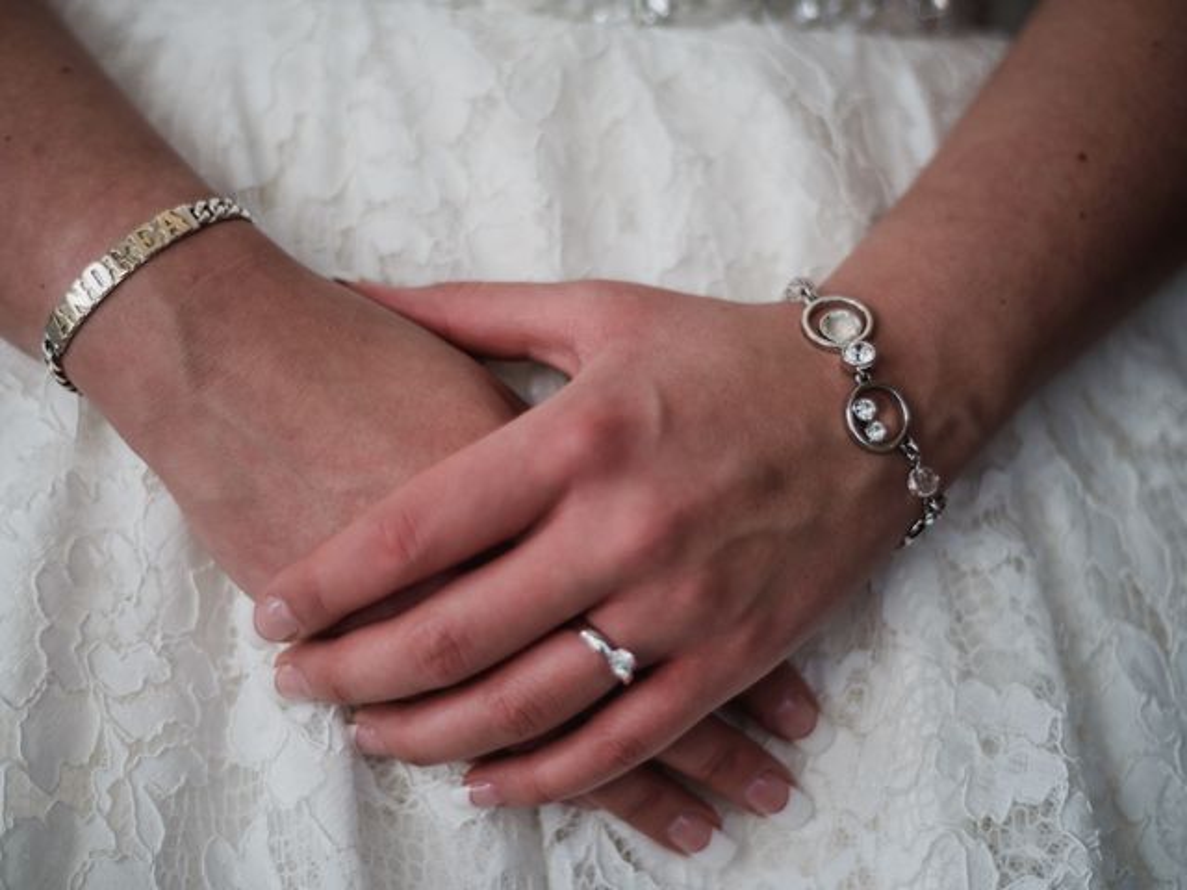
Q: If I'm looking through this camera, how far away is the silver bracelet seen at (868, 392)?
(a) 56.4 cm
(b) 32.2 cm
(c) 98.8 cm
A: (b)
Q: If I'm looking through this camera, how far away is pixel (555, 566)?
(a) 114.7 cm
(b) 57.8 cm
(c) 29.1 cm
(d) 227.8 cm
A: (c)
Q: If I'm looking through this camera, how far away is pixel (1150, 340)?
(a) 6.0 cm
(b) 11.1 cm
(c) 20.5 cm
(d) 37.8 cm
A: (d)
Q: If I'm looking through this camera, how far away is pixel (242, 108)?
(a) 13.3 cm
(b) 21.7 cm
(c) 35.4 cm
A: (c)
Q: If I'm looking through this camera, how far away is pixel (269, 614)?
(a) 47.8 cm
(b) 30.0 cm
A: (b)
